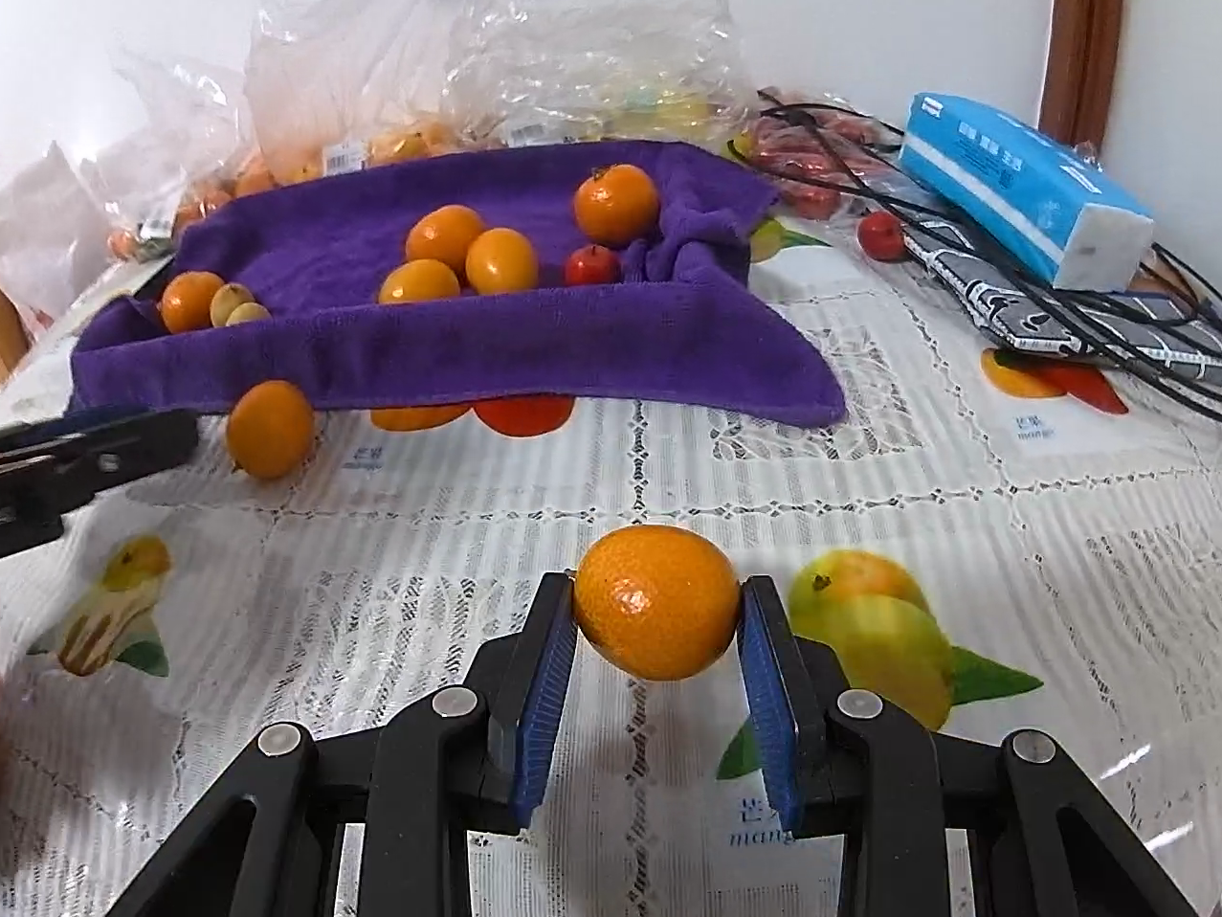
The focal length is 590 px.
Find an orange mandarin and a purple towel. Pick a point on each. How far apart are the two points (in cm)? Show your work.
Orange mandarin: pixel (656, 600), depth ≈ 10.0 cm
Purple towel: pixel (417, 356), depth ≈ 19.9 cm
Gap across the image ≈ 10.4 cm
Depth gap = 19.9 - 10.0 = 9.9 cm
Straight-line distance = sqrt(gap across the image^2 + depth gap^2) = sqrt(10.4^2 + 9.9^2) = 14.4 cm
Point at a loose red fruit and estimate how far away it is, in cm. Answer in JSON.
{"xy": [881, 232], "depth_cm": 28.8}
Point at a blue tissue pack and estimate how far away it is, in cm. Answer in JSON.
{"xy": [1025, 198], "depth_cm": 25.0}
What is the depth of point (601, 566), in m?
0.107
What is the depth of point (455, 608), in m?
0.149
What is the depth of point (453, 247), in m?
0.247
